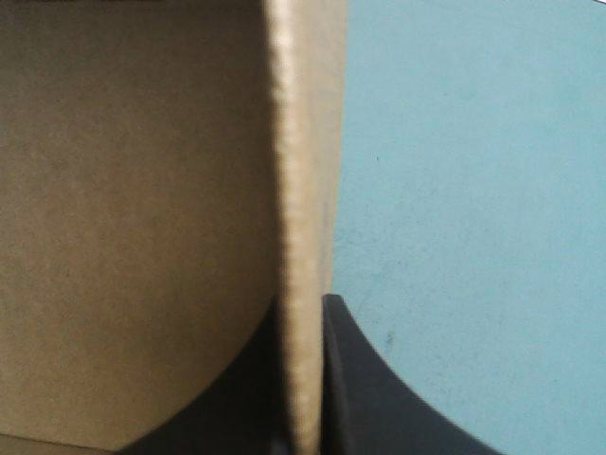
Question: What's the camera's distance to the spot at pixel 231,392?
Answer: Along the camera's viewing axis, the spot at pixel 231,392 is 0.075 meters out.

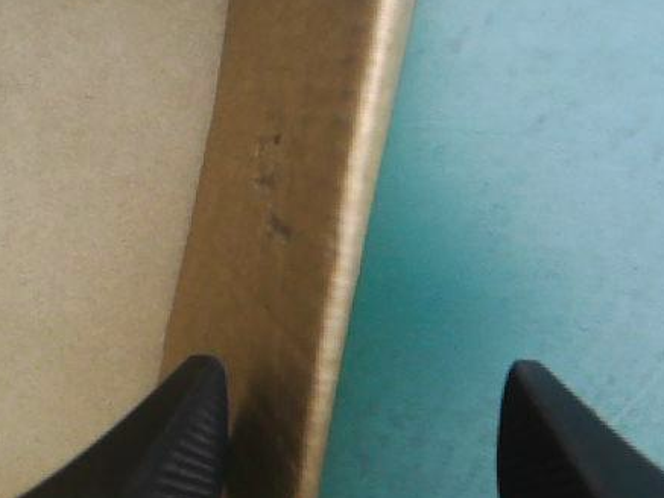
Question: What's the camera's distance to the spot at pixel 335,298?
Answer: Along the camera's viewing axis, the spot at pixel 335,298 is 0.102 meters out.

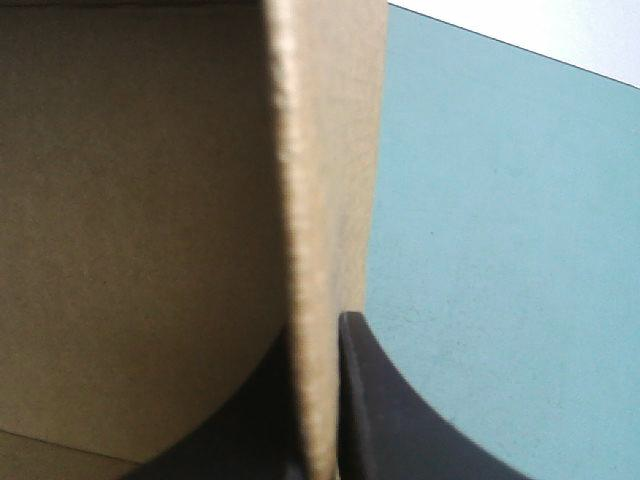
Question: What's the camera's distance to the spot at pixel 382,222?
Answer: Along the camera's viewing axis, the spot at pixel 382,222 is 0.404 meters out.

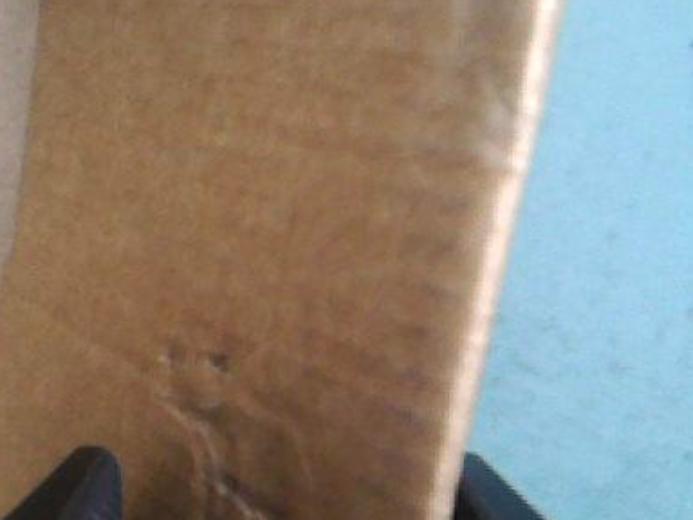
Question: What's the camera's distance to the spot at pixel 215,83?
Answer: Along the camera's viewing axis, the spot at pixel 215,83 is 0.119 meters out.

